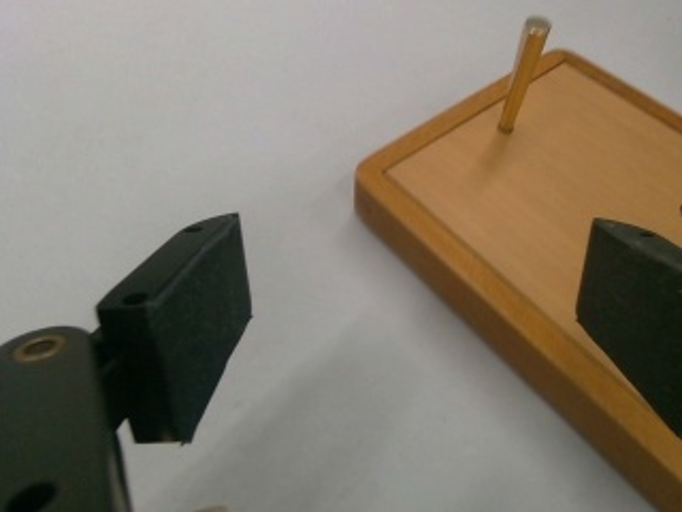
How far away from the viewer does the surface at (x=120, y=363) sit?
7.5 centimetres
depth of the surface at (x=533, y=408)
12.9 centimetres
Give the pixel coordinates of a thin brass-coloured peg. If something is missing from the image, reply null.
(x=521, y=73)
